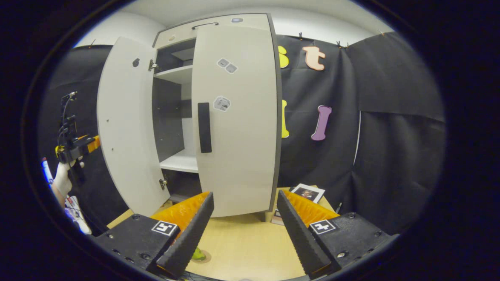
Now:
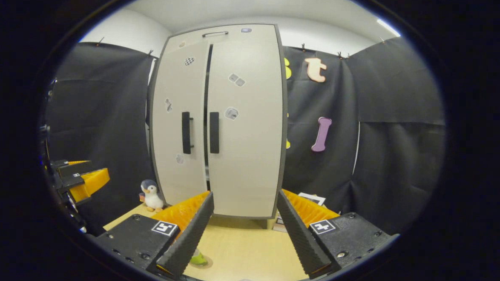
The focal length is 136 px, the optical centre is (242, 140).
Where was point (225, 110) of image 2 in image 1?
[214, 100]
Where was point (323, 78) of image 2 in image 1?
[321, 66]
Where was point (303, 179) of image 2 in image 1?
[303, 169]
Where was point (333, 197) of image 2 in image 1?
[333, 188]
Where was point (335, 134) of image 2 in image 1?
[336, 123]
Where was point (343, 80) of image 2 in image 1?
[343, 69]
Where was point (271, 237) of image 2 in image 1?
[269, 230]
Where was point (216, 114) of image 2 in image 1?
[206, 105]
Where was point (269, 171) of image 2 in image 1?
[264, 163]
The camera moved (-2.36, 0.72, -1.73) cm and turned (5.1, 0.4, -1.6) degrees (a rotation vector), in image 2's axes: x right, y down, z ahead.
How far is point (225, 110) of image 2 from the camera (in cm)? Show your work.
Match in image 1: (214, 100)
Lens distortion: too large to triangulate
Depth ≈ 41.0 cm
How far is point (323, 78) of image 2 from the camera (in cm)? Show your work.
Match in image 1: (321, 66)
Lens distortion: too large to triangulate
Depth ≈ 84.9 cm
